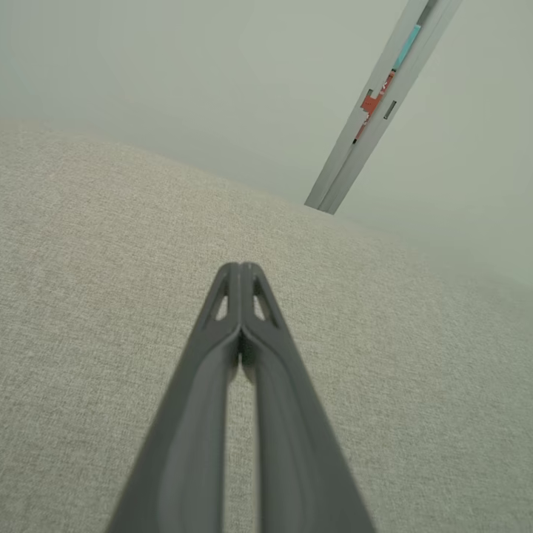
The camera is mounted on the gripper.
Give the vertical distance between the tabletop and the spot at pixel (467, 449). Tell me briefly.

The spot at pixel (467, 449) is 0.000m above the tabletop.

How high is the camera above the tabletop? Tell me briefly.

The lens's height over the tabletop is 0.187m.

